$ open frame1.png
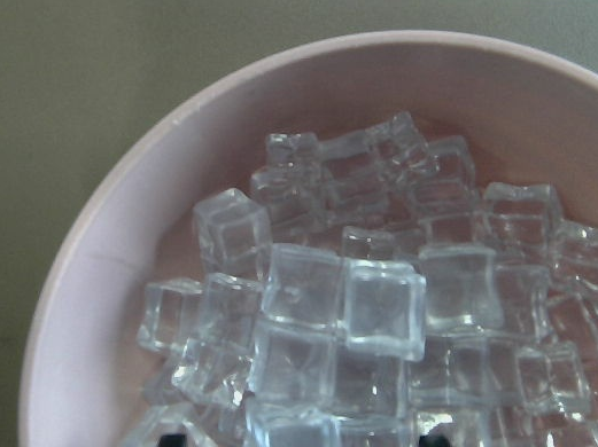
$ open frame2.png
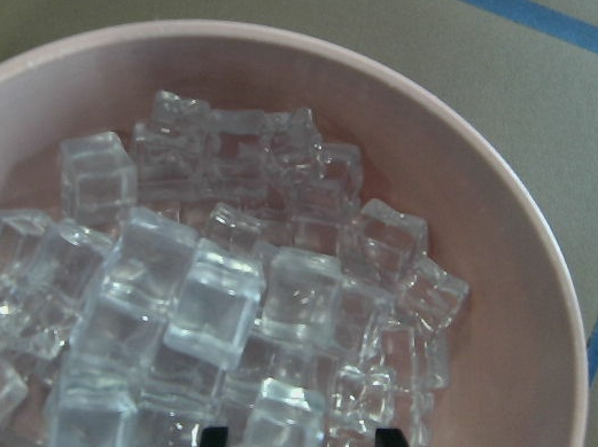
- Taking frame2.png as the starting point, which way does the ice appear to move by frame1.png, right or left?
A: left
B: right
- B: right
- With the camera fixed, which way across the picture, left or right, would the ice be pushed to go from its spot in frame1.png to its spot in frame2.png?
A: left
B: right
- A: left
